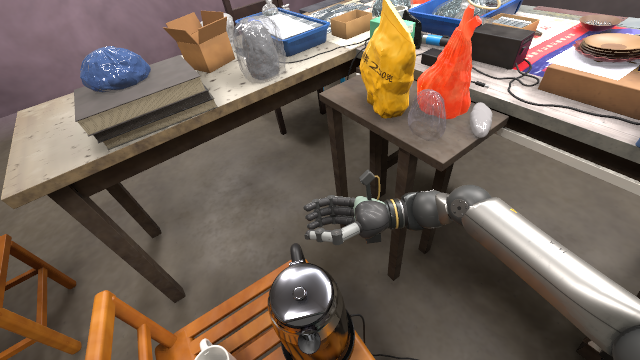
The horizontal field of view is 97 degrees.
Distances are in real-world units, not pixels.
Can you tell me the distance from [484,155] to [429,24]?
3.000 ft

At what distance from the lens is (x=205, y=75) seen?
102.6cm

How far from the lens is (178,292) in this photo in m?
1.202

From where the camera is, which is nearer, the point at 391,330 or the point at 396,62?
the point at 396,62

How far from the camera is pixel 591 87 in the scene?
622 millimetres

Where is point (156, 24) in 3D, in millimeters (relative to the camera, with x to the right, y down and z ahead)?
(-1794, -1706, 3142)

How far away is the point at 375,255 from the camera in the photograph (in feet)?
4.166

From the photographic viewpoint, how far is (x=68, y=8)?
8.819ft

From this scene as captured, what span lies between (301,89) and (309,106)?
121.7 centimetres

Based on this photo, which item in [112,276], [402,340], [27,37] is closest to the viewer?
[402,340]

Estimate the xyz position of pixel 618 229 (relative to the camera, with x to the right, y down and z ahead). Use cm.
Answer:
(126.9, 21.0, 121.7)

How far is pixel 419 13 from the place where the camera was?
1.018 m

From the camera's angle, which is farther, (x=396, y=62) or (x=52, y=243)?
(x=52, y=243)

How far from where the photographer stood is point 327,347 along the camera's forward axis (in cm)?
52.5

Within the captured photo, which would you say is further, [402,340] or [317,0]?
[317,0]

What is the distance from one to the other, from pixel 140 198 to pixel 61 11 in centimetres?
234.5

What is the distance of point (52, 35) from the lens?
2.718 meters

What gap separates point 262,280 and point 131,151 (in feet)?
1.633

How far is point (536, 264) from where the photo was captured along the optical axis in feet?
1.278

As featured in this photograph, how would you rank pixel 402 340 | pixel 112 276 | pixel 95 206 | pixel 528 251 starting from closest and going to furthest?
1. pixel 528 251
2. pixel 95 206
3. pixel 402 340
4. pixel 112 276

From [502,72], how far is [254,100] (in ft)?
2.364

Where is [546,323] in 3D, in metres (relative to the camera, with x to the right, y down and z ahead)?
(0.795, 0.503, 1.005)

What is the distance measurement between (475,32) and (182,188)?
165.0cm
